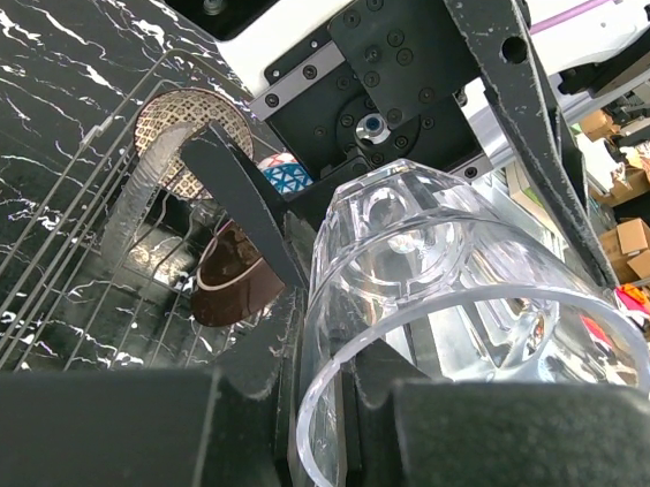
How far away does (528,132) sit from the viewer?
0.467 feet

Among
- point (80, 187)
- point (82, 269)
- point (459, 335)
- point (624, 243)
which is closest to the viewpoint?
point (459, 335)

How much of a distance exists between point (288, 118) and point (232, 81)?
1.598 ft

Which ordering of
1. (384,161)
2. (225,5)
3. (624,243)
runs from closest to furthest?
(225,5), (384,161), (624,243)

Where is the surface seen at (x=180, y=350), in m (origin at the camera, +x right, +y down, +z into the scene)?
(-0.140, 0.104, 0.433)

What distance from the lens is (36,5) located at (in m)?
0.497

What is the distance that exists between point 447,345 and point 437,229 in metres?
0.045

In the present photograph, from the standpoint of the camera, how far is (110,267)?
425 millimetres

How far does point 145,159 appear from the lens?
1.079 feet

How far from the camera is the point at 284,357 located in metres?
0.098

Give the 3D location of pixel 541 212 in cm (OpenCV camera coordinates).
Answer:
(49.9, -7.2, 102.9)

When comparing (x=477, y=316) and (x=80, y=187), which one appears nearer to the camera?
(x=477, y=316)

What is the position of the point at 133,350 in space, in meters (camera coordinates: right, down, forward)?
(-0.174, 0.097, 0.407)

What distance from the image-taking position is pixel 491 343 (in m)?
0.135

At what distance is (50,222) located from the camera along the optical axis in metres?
0.410

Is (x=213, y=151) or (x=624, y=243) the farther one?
(x=624, y=243)

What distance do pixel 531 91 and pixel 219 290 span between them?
0.294 m

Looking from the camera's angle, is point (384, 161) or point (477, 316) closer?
point (477, 316)

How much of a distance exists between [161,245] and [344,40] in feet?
1.164

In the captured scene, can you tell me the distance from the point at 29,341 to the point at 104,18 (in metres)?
0.400

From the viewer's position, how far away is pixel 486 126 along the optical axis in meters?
0.544

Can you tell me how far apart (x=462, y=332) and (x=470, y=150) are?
0.100m

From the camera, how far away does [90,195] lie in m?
0.444
